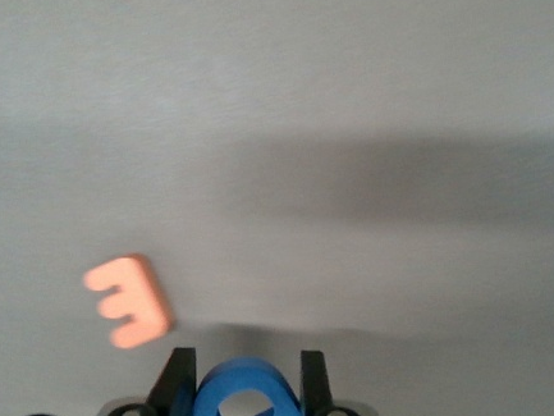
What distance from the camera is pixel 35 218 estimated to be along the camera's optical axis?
7.31 inches

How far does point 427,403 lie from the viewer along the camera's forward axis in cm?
18.2

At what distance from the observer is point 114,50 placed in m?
0.175

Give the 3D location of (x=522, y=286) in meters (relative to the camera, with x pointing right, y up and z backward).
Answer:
(0.086, -0.027, -0.173)

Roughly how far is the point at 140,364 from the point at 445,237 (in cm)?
12.3

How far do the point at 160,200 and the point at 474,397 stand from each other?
5.30 inches

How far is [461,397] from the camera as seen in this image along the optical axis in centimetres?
18.0

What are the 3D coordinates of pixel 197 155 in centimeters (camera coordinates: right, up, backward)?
(-2.8, 1.9, -17.7)

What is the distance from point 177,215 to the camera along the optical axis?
0.592 ft

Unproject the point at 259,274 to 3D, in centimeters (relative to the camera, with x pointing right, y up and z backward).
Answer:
(-0.7, -2.4, -18.1)

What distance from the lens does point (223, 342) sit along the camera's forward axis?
0.609 ft

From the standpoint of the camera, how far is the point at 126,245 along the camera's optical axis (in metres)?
0.184

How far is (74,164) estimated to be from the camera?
7.14 inches

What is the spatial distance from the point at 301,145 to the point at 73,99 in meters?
0.084

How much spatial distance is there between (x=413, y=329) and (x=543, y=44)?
0.107 m

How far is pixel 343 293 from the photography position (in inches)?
7.05

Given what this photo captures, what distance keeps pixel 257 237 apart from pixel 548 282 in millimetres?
103

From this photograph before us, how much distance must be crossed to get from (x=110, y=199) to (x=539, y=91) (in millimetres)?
154
